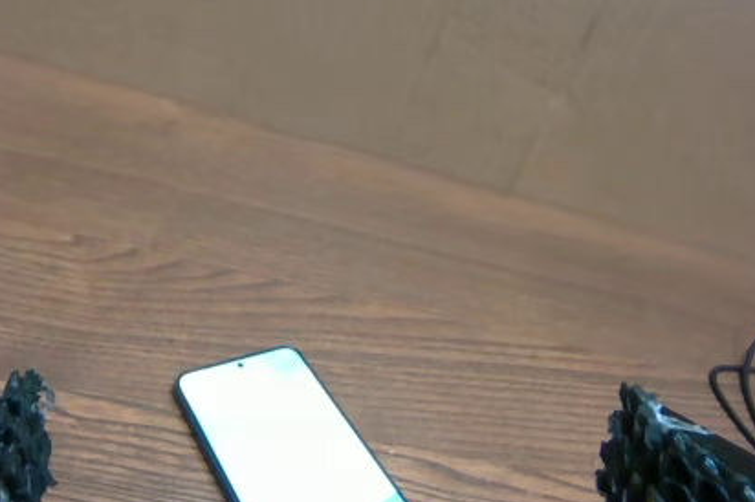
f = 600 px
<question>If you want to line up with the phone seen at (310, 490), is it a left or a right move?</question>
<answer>Compared with the jaws, the phone seen at (310, 490) is off to the left.</answer>
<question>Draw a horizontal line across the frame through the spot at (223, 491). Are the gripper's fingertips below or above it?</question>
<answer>The gripper's fingertips appear above the spot at (223, 491) in the frame.</answer>
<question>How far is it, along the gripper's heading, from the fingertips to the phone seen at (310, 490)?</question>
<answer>Only counting the approach direction, the phone seen at (310, 490) is forward of the fingertip plane by 4.6in.</answer>
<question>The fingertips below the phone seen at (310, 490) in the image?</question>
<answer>No.</answer>
